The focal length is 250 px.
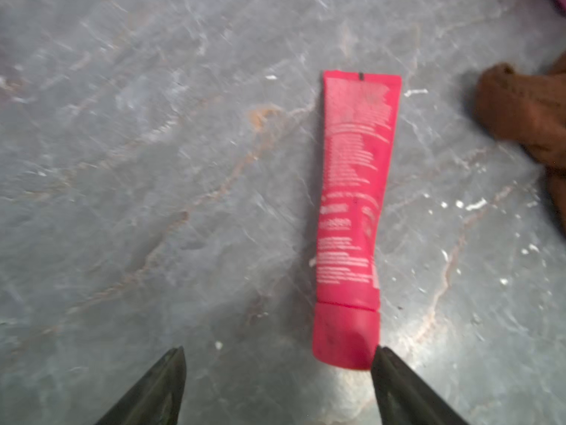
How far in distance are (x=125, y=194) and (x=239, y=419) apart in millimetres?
119

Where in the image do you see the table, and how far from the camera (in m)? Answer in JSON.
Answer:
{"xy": [95, 165], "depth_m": 0.135}

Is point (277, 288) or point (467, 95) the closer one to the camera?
point (277, 288)

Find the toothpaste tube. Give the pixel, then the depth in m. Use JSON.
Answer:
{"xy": [352, 224], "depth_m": 0.116}

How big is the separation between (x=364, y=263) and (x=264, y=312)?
0.179ft

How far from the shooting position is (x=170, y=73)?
15.0cm

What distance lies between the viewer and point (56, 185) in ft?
0.429

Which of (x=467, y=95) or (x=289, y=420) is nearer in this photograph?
(x=289, y=420)

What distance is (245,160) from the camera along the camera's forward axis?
0.142 metres

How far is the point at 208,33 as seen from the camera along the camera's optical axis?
0.519ft

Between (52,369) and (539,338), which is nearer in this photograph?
(52,369)

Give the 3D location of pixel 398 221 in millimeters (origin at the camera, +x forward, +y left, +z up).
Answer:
(143, -65, -5)

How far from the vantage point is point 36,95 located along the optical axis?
0.140 m

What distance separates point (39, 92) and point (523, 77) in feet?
0.891

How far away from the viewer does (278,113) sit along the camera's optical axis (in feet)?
0.494

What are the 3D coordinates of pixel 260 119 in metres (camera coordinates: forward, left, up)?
(0.149, 0.014, 0.051)

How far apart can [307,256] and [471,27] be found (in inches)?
7.39

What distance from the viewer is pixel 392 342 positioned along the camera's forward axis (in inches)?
5.06

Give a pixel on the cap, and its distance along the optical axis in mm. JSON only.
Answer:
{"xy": [345, 340], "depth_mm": 102}

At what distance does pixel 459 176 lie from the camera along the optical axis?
0.152 meters
